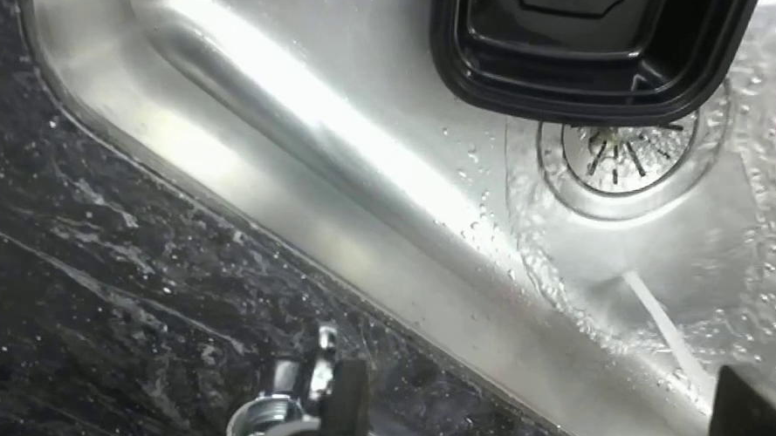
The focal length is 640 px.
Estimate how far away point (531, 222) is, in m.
0.401
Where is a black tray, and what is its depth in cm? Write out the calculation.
Location: (567, 57)
Edges: (434, 57), (731, 57)
Span in pixels = 731 - 434 = 297 px
Actual span ≈ 14.4 cm
Distance from the camera = focal length · actual span / span in pixels = 640 · 14.4 / 297 = 31.0 cm
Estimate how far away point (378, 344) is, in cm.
26.9
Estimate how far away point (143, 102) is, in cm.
25.3
